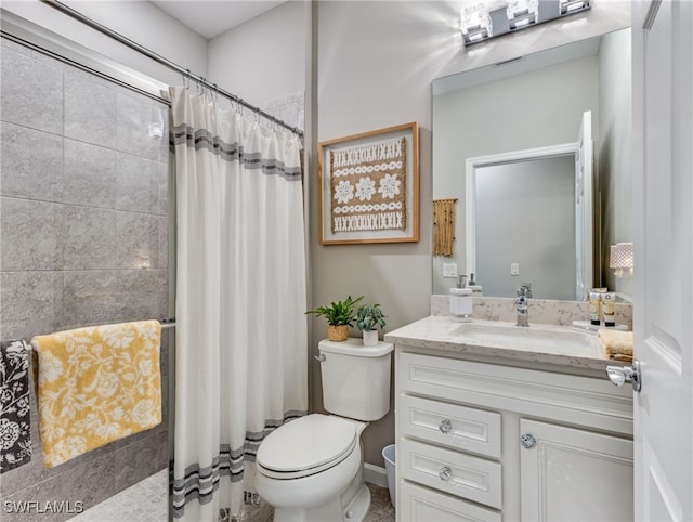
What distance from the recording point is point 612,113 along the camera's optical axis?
1385 mm

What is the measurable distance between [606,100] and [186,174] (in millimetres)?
1708

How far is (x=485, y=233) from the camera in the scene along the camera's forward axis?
1.70 m

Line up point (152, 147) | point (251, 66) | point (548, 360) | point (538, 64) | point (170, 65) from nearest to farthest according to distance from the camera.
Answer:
1. point (548, 360)
2. point (170, 65)
3. point (538, 64)
4. point (152, 147)
5. point (251, 66)

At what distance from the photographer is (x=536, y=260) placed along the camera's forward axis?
1579 millimetres

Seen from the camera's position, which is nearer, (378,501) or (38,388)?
(38,388)

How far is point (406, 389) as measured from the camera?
4.33 ft

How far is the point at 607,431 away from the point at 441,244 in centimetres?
100

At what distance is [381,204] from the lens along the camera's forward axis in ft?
6.36

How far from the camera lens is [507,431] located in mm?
1149

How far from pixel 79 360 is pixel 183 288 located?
0.40 metres

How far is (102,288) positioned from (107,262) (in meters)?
0.13

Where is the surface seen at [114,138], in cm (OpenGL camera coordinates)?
(-120, 63, -180)

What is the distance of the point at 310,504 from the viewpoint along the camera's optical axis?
50.8 inches

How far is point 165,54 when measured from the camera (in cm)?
227

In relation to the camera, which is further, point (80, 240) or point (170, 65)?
point (80, 240)

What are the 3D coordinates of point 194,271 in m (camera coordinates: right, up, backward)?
(-0.62, -0.04, -1.42)

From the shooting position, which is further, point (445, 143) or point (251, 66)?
point (251, 66)

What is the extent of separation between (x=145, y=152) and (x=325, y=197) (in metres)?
1.03

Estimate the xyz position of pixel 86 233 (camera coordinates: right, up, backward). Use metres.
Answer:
(-1.25, 0.13, -1.68)

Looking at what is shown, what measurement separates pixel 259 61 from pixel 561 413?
2551 millimetres

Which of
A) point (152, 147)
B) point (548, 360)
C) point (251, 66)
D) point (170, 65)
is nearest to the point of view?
point (548, 360)

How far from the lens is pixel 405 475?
4.34 ft
